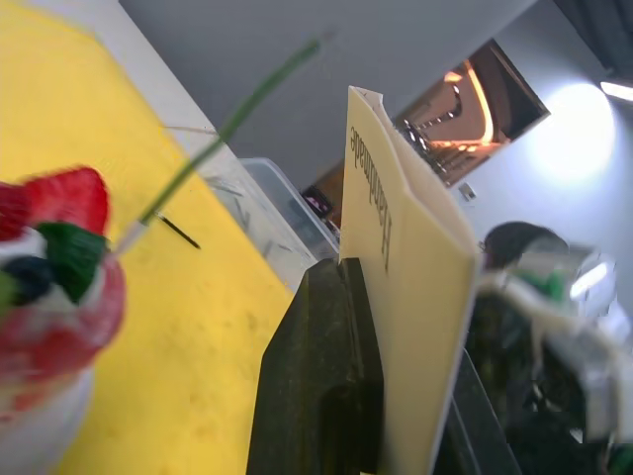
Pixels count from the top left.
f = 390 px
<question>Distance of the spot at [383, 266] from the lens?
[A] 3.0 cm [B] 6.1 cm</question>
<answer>[B]</answer>
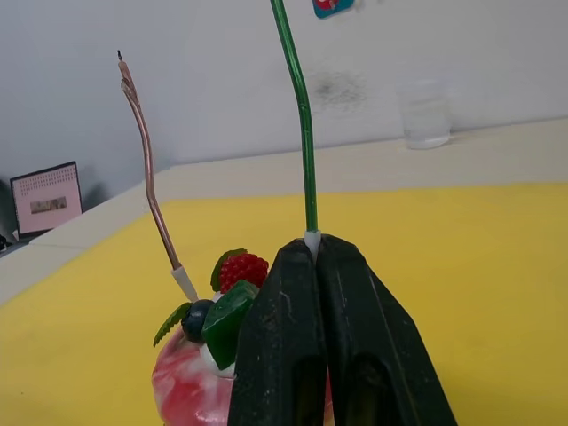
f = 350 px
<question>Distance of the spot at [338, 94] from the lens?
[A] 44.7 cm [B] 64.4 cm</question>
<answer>[B]</answer>
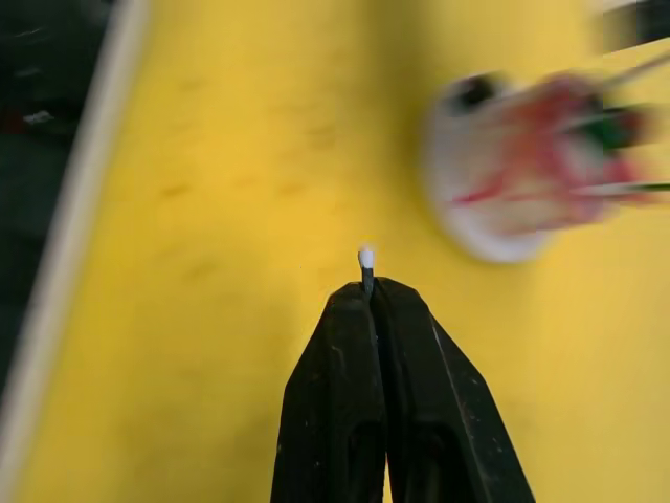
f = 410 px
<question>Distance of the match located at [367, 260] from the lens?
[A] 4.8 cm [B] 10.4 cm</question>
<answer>[B]</answer>
